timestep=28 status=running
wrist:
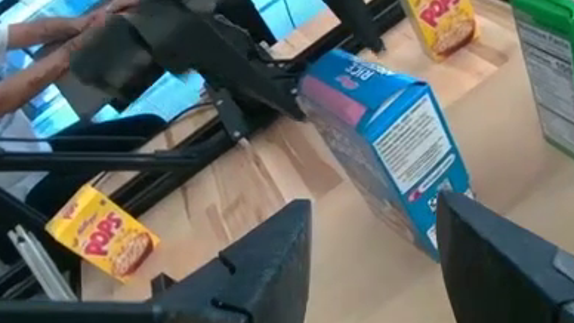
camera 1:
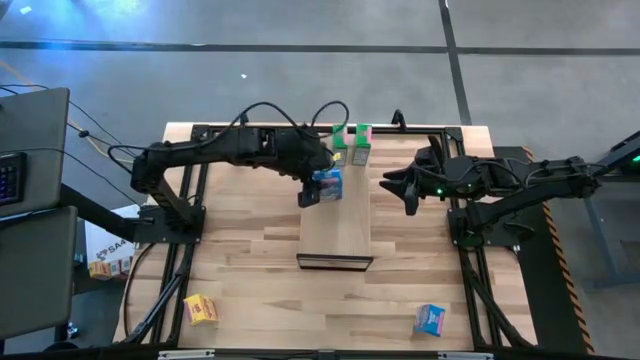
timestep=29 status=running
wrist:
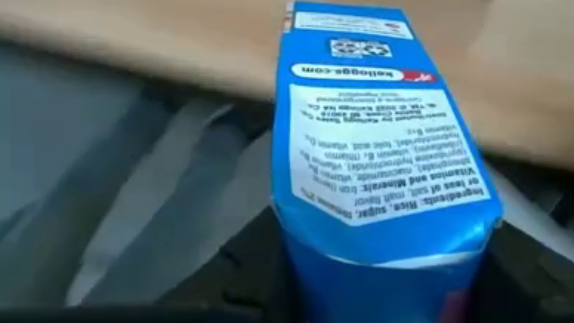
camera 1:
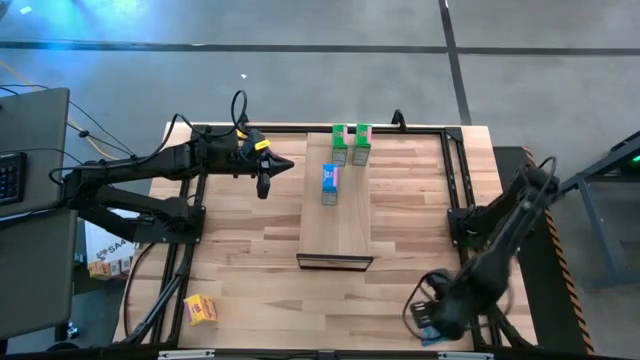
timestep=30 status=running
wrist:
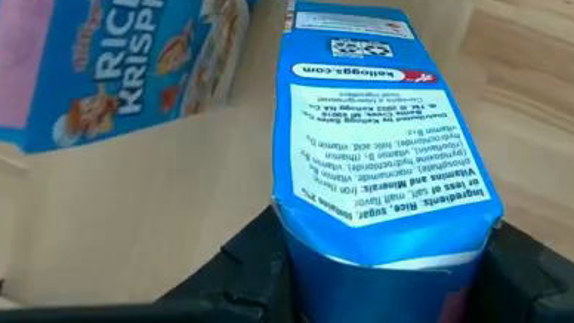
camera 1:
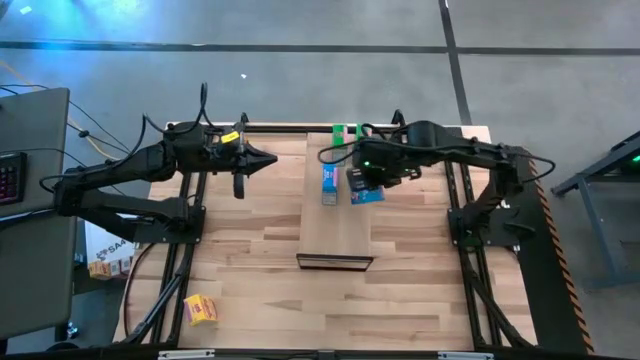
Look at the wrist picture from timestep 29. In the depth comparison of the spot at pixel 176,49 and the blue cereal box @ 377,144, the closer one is the blue cereal box @ 377,144.
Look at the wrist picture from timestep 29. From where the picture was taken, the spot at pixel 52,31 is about 27.0 centimetres away.
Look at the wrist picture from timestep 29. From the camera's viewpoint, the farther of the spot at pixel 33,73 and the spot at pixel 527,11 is the spot at pixel 33,73.
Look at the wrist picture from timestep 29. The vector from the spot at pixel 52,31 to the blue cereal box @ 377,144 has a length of 24.3 centimetres.
